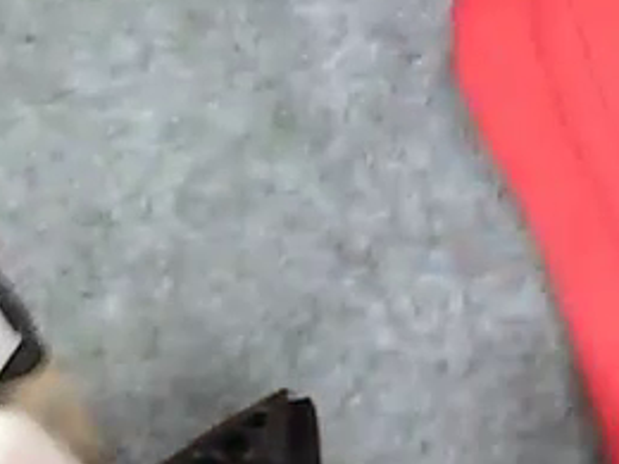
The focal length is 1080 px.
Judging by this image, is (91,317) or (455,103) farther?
(91,317)

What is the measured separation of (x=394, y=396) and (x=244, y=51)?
0.193 feet

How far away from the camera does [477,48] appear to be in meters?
0.14

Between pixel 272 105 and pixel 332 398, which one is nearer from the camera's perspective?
pixel 272 105

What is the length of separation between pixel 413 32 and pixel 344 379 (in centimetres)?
5.7

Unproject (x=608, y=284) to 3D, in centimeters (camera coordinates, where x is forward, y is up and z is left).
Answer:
(15.1, -0.7, -4.3)

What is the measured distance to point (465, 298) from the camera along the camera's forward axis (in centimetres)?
15.7

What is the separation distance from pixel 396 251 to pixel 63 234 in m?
0.05

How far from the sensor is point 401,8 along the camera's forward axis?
0.14 metres

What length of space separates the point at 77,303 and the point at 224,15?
5.4 centimetres

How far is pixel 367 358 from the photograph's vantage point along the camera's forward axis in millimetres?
166

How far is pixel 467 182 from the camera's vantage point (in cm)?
14.9

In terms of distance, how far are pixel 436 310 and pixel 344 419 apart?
0.03 metres

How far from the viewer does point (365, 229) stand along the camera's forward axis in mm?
155

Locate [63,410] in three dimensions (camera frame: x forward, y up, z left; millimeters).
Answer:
(182, -30, 41)

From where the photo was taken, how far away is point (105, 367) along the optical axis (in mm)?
176

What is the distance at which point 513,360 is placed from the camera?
0.16m

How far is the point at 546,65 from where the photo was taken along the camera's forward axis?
0.14 metres

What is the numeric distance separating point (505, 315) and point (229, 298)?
42 mm

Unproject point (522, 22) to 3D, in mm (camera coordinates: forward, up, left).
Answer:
(137, 27, -27)

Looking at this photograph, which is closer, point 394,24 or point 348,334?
point 394,24
